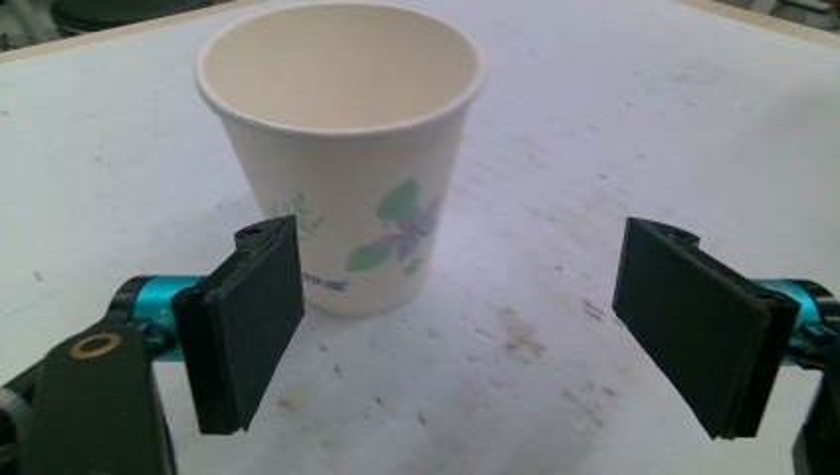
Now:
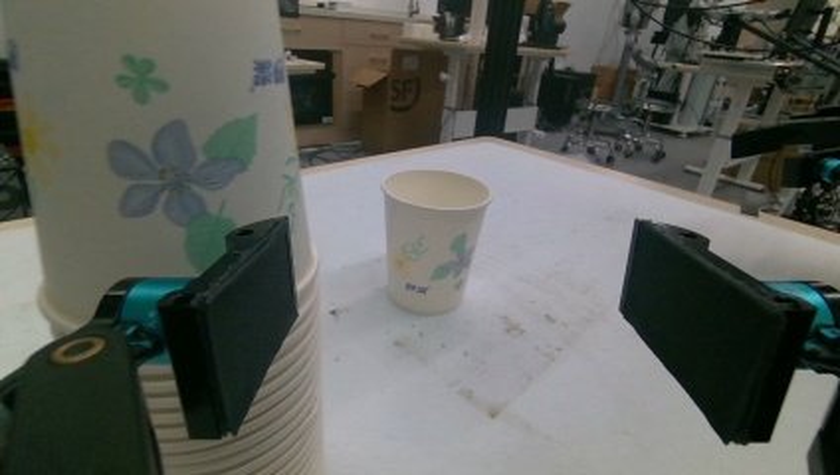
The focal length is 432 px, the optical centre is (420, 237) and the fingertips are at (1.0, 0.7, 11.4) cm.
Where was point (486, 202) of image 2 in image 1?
[466, 97]
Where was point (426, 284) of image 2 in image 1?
[341, 276]
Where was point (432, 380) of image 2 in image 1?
out of view
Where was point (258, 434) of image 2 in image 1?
out of view
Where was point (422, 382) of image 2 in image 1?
out of view
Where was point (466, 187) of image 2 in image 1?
[418, 48]
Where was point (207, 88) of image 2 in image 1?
out of view
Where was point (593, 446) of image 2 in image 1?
out of view
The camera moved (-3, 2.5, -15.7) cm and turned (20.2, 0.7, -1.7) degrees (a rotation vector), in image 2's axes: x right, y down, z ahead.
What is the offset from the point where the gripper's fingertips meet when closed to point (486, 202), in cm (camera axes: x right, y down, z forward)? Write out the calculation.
Match in image 1: (466, 97)
Lens distortion: small
Corrected for the turn = (466, 97) rotated by (-20.2, -0.7, 1.7) degrees = (460, 255)
Parallax in y = 255 − 202 = 53 px
Pixels from centre = 255 − 237 = 18 px
Depth = (focal length × move down − pixels from centre × move ahead) / parallax = (432 × 2.5 − 18 × (-15.7)) / 53 = (1080 − (-282.6)) / 53 = 1362.6 / 53 = 25.7 cm
Right of the camera = (x − centre x) × depth / focal length = (486 − 420) × 25.7 / 432 = 3.9 cm
Down from the camera = (y − centre y) × depth / focal length = (202 − 237) × 25.7 / 432 = -2.1 cm
Offset = (right, down, depth) − fingertips = (3.9, -2.1, 25.7) − (1.0, 0.7, 11.4) = (2.9, -2.8, 14.3) cm
Would closing now pinch that exact spot? no
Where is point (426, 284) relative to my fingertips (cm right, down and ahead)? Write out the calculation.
Match in image 1: (341, 276)
Lens distortion: small
Corrected for the turn = (341, 276) rotated by (-20.2, -0.7, 1.7) degrees = (324, 439)
Parallax in y = 439 − 284 = 155 px
Pixels from centre = 439 − 237 = 202 px
Depth = (focal length × move down − pixels from centre × move ahead) / parallax = (432 × 2.5 − 202 × (-15.7)) / 155 = (1080 − (-3171.4)) / 155 = 4251.4 / 155 = 27.4 cm
Right of the camera = (x − centre x) × depth / focal length = (426 − 420) × 27.4 / 432 = 0.4 cm
Down from the camera = (y − centre y) × depth / focal length = (284 − 237) × 27.4 / 432 = 3.0 cm
Offset = (right, down, depth) − fingertips = (0.4, 3.0, 27.4) − (1.0, 0.7, 11.4) = (-0.6, 2.3, 16.0) cm
Would closing now pinch that exact spot? no
